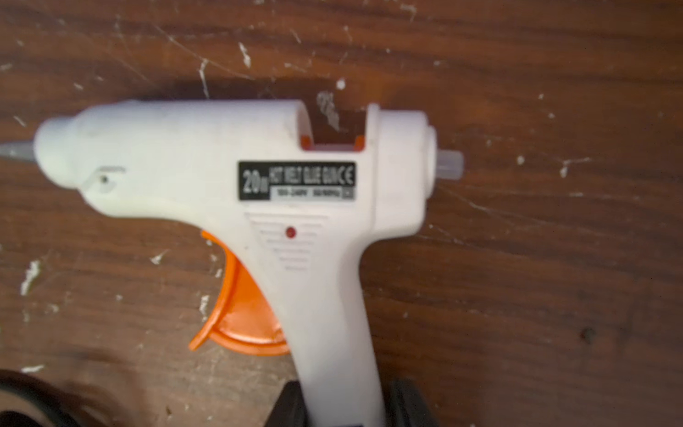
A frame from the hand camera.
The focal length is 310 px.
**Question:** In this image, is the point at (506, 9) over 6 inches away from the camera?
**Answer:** Nope

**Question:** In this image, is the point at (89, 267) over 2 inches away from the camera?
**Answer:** Yep

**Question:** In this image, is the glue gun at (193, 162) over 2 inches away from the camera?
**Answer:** Yep

